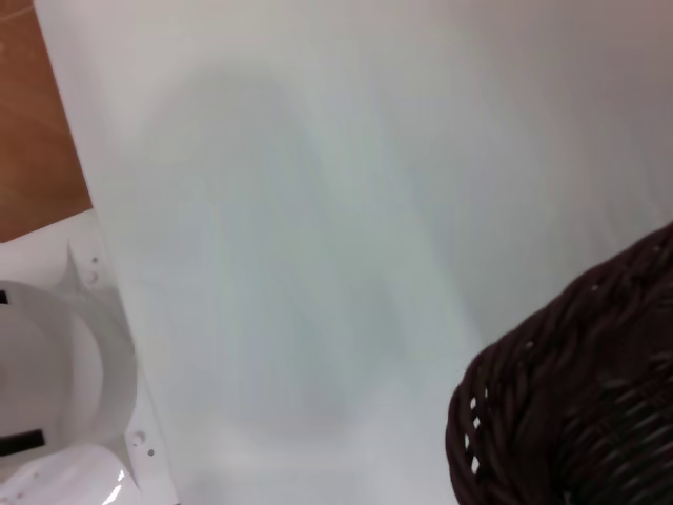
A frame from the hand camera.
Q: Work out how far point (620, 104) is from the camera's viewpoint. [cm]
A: 28.2
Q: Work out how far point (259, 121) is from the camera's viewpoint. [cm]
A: 30.2
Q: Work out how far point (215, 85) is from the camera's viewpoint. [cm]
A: 30.8
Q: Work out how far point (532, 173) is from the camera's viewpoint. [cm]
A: 28.3
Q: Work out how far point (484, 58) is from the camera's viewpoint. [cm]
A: 29.3
